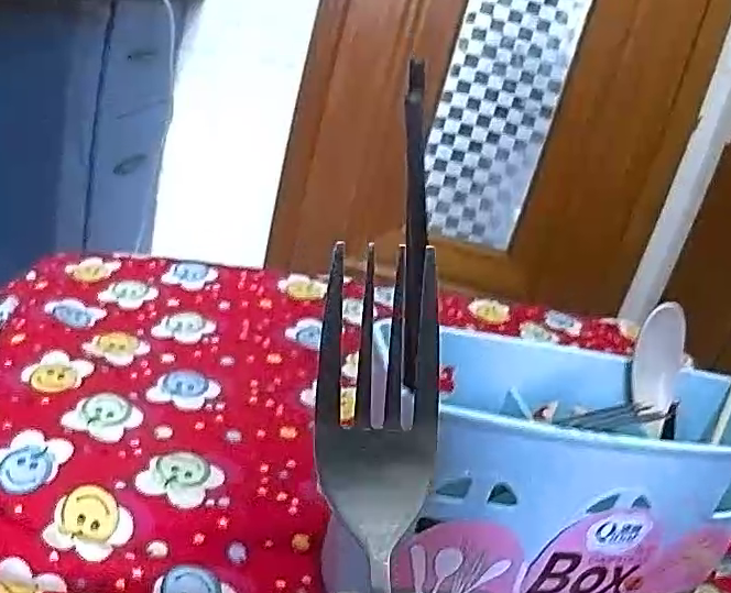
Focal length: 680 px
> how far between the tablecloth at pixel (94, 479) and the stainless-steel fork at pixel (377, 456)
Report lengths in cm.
approx. 20.0 cm
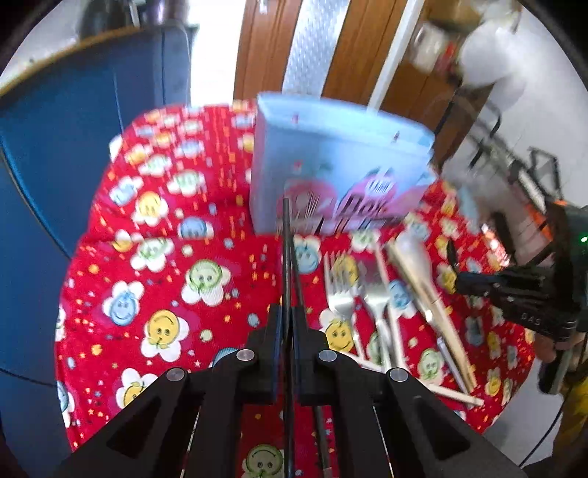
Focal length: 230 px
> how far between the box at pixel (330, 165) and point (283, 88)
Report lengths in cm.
approx. 137.8 cm
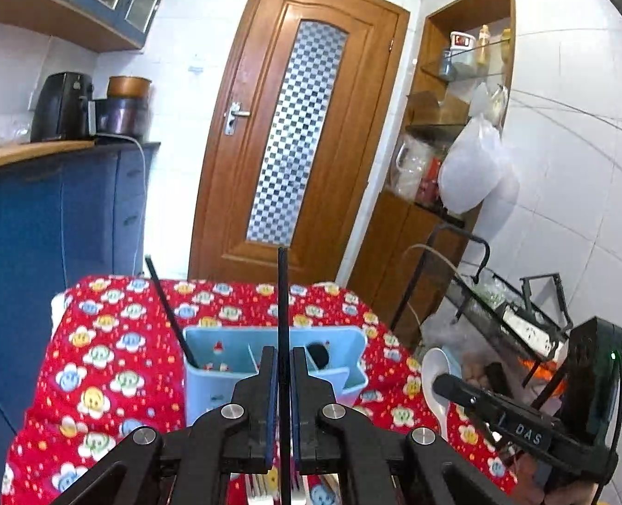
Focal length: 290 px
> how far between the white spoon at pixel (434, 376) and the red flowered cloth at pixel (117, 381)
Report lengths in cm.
approx. 33.0 cm
